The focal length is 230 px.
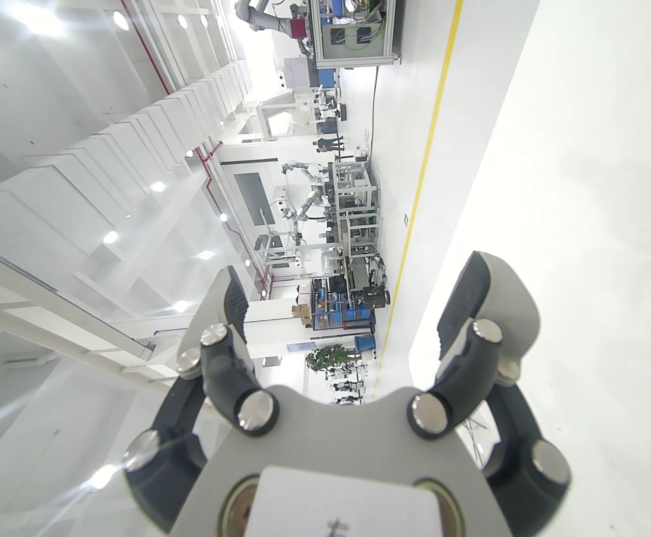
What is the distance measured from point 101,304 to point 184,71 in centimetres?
497.2

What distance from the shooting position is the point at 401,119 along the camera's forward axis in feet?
8.807

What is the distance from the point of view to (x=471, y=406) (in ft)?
0.201

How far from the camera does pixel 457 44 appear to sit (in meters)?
1.541

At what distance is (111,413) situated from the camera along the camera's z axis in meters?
3.917

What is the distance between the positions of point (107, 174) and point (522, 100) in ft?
14.776

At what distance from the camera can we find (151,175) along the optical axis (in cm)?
365.9

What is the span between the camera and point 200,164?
18.180 ft

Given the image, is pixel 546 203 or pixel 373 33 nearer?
pixel 546 203

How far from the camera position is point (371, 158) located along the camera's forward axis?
453.7 centimetres

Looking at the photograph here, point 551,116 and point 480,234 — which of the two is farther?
point 480,234

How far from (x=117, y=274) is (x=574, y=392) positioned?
531.5 cm

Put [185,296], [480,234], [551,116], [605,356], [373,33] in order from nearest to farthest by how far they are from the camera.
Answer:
[605,356] → [551,116] → [480,234] → [373,33] → [185,296]

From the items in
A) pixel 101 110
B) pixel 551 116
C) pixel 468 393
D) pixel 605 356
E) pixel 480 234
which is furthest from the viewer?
pixel 101 110

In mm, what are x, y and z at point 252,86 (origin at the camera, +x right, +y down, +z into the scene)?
(-2457, -4361, 5985)

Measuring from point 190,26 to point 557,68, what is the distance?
751.6 centimetres

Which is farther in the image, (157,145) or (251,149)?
(251,149)

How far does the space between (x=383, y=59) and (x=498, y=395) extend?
3.327m

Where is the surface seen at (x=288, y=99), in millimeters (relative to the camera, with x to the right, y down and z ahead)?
(-1435, -3838, 5717)

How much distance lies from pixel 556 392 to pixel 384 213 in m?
3.850

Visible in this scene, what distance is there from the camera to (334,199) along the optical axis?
4.269 m

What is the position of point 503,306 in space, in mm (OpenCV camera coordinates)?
(55, 20, 79)

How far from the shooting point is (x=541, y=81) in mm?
241
